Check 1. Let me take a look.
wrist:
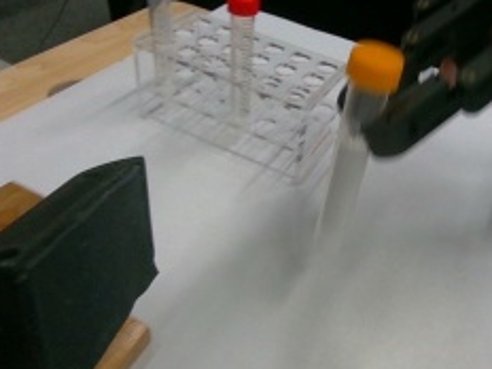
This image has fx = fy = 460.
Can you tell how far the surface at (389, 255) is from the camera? Depth: 12.1 in.
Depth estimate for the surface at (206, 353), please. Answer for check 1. Somewhere near 10.2 in.
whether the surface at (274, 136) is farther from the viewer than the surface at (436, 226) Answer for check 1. yep
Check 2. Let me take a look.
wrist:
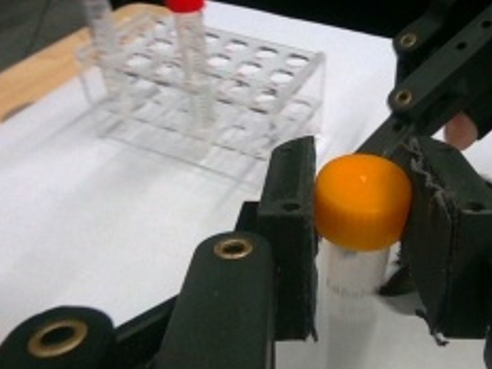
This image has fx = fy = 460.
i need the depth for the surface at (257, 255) It's 2.7 in away.
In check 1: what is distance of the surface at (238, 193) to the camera About 13.7 in from the camera.
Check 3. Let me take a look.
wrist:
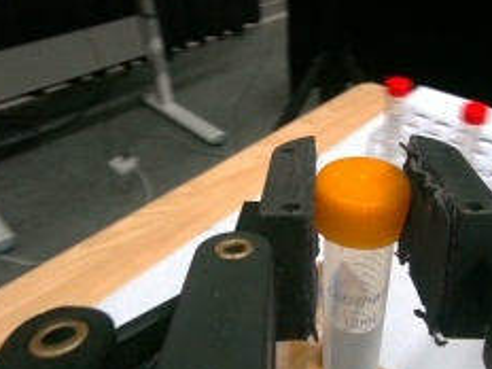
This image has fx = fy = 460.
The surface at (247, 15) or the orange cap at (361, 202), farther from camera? The surface at (247, 15) is the farther one.
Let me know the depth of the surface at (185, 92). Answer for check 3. Roughly 82.6 in.
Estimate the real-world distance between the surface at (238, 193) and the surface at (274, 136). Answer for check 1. They're about 2.6 in apart.
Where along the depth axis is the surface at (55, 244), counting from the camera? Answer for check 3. The depth is 54.5 in.
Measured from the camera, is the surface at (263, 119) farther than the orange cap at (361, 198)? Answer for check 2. yep
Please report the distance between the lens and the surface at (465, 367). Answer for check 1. Depth: 9.8 in.
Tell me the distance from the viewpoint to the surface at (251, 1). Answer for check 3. The surface at (251, 1) sits about 102.1 in away.
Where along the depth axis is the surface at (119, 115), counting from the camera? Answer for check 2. It's roughly 14.7 in from the lens.
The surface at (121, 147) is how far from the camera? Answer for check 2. It's 14.5 in away.
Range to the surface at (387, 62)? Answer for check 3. That's 55.9 in.
